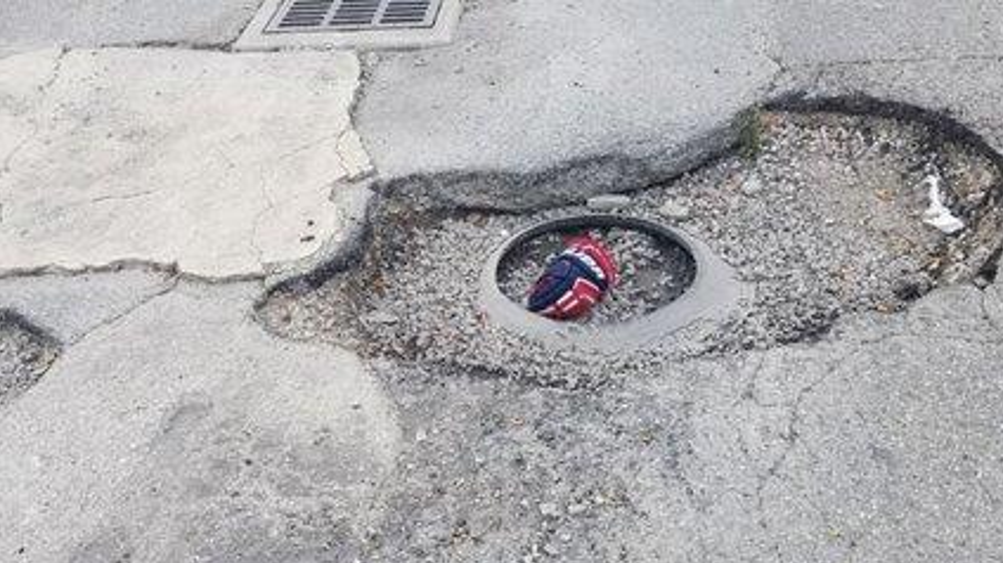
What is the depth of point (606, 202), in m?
3.812
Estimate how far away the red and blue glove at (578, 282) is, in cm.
338.5
